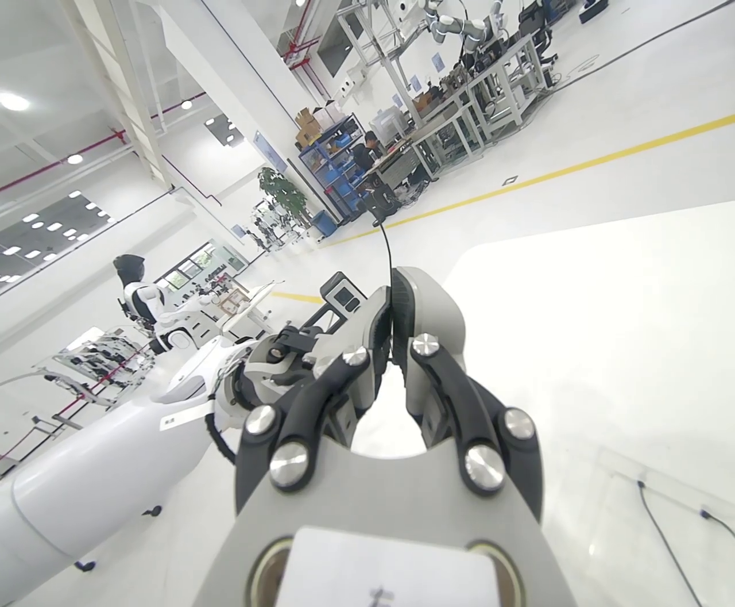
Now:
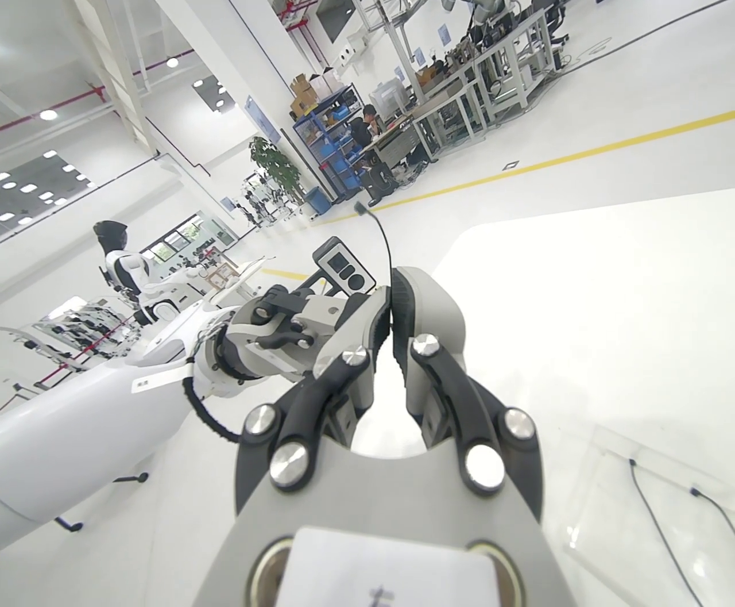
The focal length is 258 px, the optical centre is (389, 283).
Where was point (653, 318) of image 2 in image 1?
[653, 334]
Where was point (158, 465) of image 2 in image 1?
[172, 497]
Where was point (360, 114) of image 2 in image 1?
[362, 140]
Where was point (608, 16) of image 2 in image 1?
[594, 35]
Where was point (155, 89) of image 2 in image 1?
[171, 130]
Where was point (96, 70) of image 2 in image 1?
[118, 117]
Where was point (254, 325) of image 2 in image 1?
[269, 363]
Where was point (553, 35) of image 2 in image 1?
[542, 56]
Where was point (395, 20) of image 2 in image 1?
[390, 55]
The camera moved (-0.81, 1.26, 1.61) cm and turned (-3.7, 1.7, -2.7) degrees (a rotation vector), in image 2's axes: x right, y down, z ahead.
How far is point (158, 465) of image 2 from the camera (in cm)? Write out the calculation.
Match in image 1: (172, 497)
Lens distortion: small
Corrected for the turn = (172, 497) rotated by (3.7, -1.7, 2.7) degrees = (160, 465)
Parallax in x = 160 − 158 = 2 px, too small to triangulate
Depth ≈ 195.2 cm
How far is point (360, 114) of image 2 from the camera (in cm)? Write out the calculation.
Match in image 1: (362, 140)
Lens distortion: small
Corrected for the turn = (362, 140) rotated by (3.7, -1.7, 2.7) degrees = (360, 115)
Parallax in y = 115 − 114 = 1 px, too small to triangulate
Depth ≈ 434.8 cm
